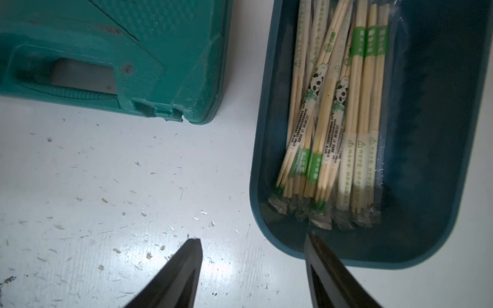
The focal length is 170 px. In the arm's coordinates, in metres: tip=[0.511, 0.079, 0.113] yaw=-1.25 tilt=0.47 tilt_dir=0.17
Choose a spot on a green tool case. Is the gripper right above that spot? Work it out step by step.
Green tool case: pixel (158, 43)
Going straight down, the gripper lands at: (244, 200)
Error right in the image ≈ -0.068 m
Error up in the image ≈ 0.125 m
Image right, in the arm's axes = (cos(yaw), sin(yaw)) = (cos(-1.25), sin(-1.25)) = (0.315, -0.949)
Image up, in the arm's axes = (-sin(yaw), cos(yaw)) = (0.949, 0.315)
Move = error right × image right + error up × image up = -0.068 × (0.315, -0.949) + 0.125 × (0.949, 0.315) = (0.097, 0.104) m
Goal = tip + move = (0.511, 0.079) + (0.097, 0.104) = (0.608, 0.183) m
Length of the move = √(0.097² + 0.104²) = 0.142 m
Lined up (within 0.02 m)? 0.142 ≥ 0.02, so no
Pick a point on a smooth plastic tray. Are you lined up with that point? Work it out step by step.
Smooth plastic tray: pixel (442, 31)
Going straight down, the gripper lands at: (244, 200)
Error right in the image ≈ 0.185 m
Error up in the image ≈ 0.159 m
Image right, in the arm's axes = (cos(yaw), sin(yaw)) = (cos(-1.25), sin(-1.25)) = (0.315, -0.949)
Image up, in the arm's axes = (-sin(yaw), cos(yaw)) = (0.949, 0.315)
Move = error right × image right + error up × image up = 0.185 × (0.315, -0.949) + 0.159 × (0.949, 0.315) = (0.209, -0.125) m
Goal = tip + move = (0.511, 0.079) + (0.209, -0.125) = (0.720, -0.046) m
Length of the move = √(0.209² + (-0.125)²) = 0.244 m
Lined up (within 0.02 m)? 0.244 ≥ 0.02, so no
